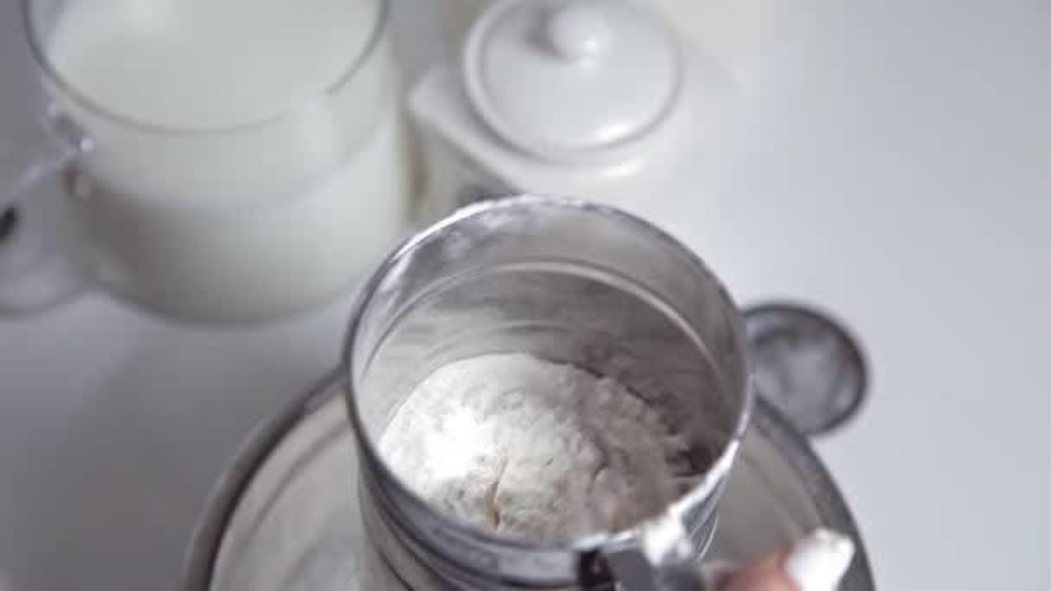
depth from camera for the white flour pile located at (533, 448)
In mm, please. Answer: About 533 millimeters.
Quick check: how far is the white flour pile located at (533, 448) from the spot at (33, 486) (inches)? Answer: About 9.7 inches, straight-line.
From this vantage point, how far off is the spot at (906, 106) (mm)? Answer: Roughly 774 millimeters from the viewpoint.
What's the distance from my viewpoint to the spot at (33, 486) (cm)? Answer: That's 70.7 centimeters.
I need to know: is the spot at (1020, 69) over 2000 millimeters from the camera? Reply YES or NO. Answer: NO
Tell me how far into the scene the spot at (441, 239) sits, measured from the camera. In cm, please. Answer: I'd estimate 51.2 centimeters.
